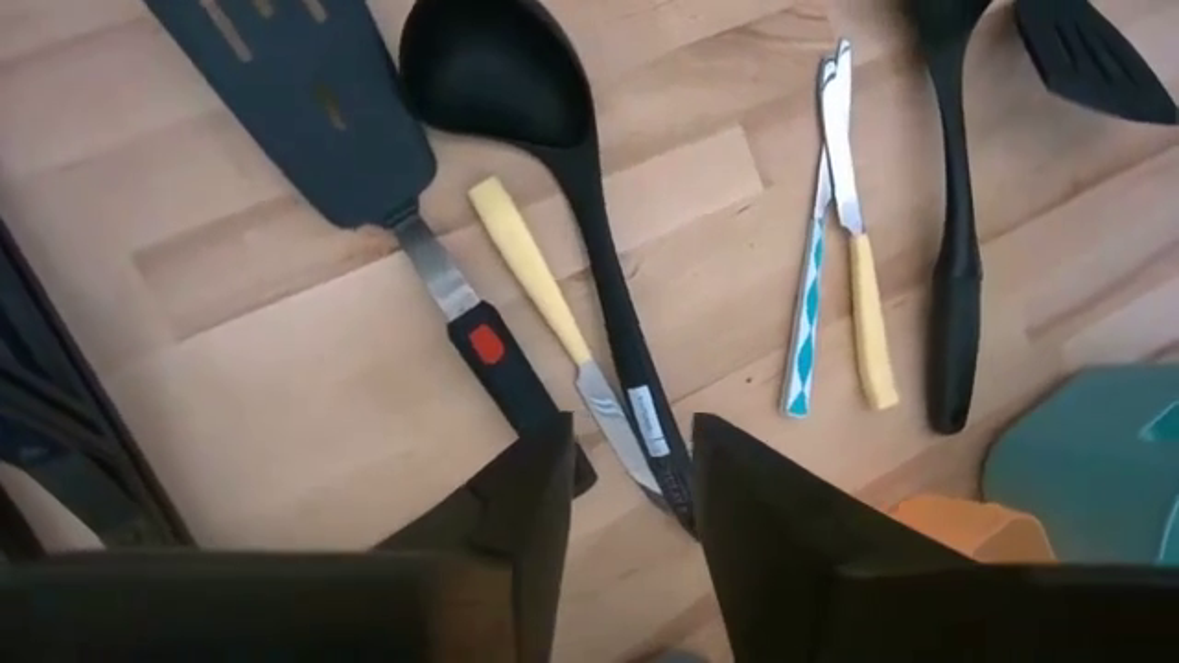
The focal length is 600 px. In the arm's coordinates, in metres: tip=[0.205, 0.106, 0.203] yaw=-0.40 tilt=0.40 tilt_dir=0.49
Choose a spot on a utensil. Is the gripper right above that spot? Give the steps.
Utensil: at (291, 63)
Where the gripper would land: (505, 355)
Offset right in the picture ≈ -0.094 m
Offset up in the picture ≈ 0.133 m
Picture right, in the arm's axes = (cos(yaw), sin(yaw)) = (cos(-0.40), sin(-0.40)) = (0.921, -0.389)
Picture up, in the arm's axes = (-sin(yaw), cos(yaw)) = (0.389, 0.921)
Move = offset right × picture right + offset up × picture up = -0.094 × (0.921, -0.389) + 0.133 × (0.389, 0.921) = (-0.035, 0.159) m
Goal = tip + move = (0.205, 0.106) + (-0.035, 0.159) = (0.170, 0.265) m
Length of the move = √((-0.035)² + 0.159²) = 0.163 m
Lined up (within 0.02 m)? 0.163 ≥ 0.02, so no
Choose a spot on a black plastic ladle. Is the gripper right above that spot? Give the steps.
Black plastic ladle: at (492, 74)
Where the gripper would land: (505, 355)
Offset right in the picture ≈ -0.007 m
Offset up in the picture ≈ 0.132 m
Picture right, in the arm's axes = (cos(yaw), sin(yaw)) = (cos(-0.40), sin(-0.40)) = (0.921, -0.389)
Picture up, in the arm's axes = (-sin(yaw), cos(yaw)) = (0.389, 0.921)
Move = offset right × picture right + offset up × picture up = -0.007 × (0.921, -0.389) + 0.132 × (0.389, 0.921) = (0.045, 0.124) m
Goal = tip + move = (0.205, 0.106) + (0.045, 0.124) = (0.250, 0.230) m
Length of the move = √(0.045² + 0.124²) = 0.132 m
Lined up (within 0.02 m)? 0.132 ≥ 0.02, so no
